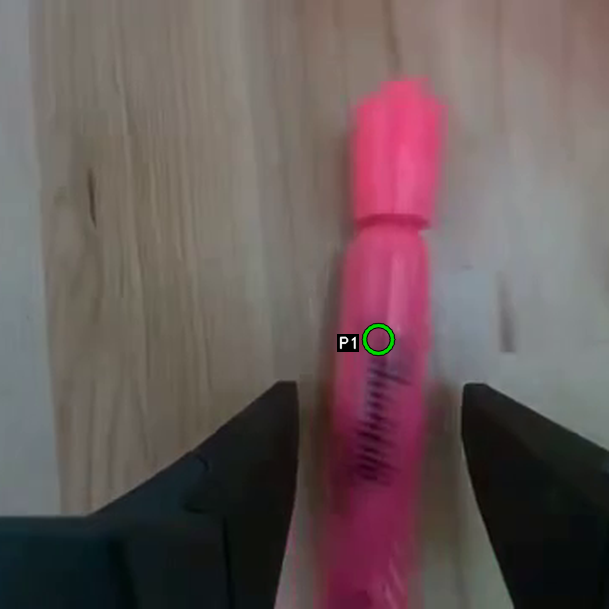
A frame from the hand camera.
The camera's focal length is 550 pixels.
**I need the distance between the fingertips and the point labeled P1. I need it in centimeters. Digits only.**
1.6

